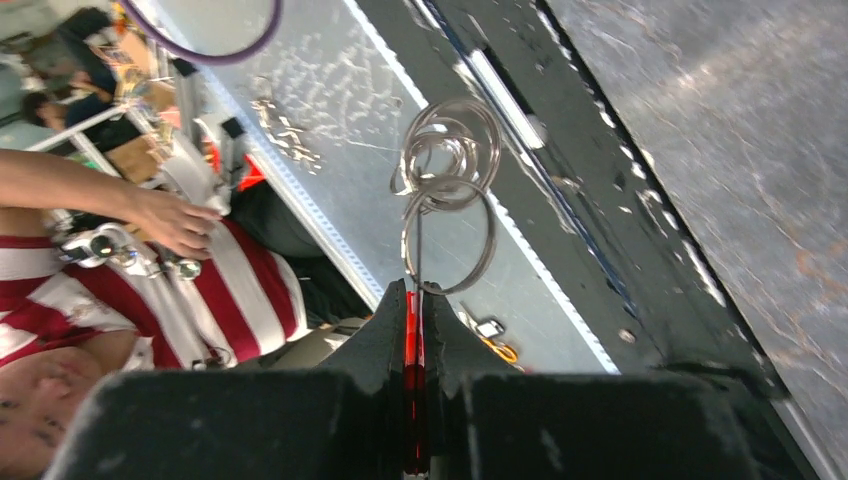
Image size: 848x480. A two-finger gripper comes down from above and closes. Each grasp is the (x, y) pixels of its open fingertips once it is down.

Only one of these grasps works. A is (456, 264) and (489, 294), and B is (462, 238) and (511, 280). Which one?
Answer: B

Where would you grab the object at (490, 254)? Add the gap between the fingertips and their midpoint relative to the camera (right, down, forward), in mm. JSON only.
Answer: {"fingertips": [[472, 245], [503, 268]], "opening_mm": 35, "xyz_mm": [59, 14, 385]}

